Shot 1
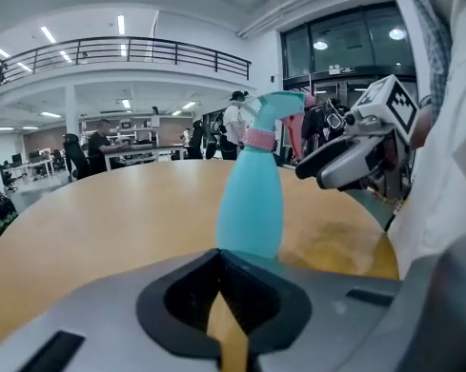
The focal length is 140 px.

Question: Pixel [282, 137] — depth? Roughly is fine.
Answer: around 151 inches

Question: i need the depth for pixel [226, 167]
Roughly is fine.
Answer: around 27 inches

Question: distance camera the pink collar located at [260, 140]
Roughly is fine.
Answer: around 4 inches

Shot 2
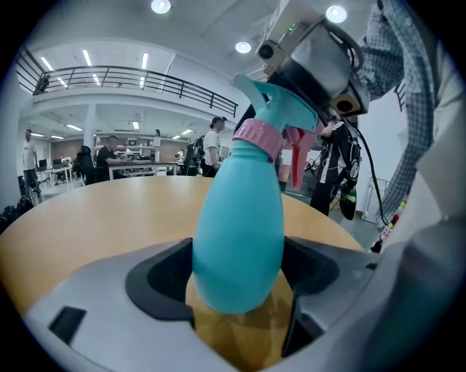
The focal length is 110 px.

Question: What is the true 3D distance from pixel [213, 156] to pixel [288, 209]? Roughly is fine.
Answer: around 51 inches

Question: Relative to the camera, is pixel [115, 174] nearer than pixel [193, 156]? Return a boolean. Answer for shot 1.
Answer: true

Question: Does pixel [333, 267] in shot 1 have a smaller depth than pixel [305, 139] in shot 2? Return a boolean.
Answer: false

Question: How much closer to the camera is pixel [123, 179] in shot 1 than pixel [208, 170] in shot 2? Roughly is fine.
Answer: 48 inches

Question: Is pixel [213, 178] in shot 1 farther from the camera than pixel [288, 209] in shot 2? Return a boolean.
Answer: true

